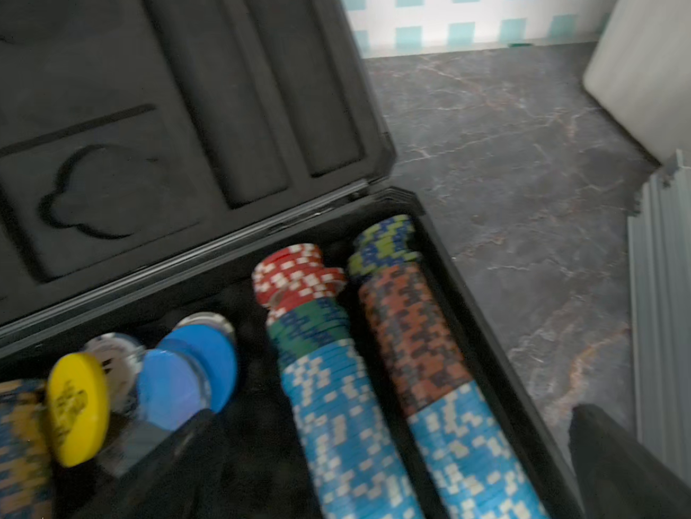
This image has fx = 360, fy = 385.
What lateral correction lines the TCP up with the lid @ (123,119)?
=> Best guess: 0.152 meters left.
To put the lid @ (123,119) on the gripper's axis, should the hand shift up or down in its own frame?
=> You'd move up.
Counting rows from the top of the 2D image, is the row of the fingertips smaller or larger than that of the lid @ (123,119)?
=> The row number is larger for the fingertips.
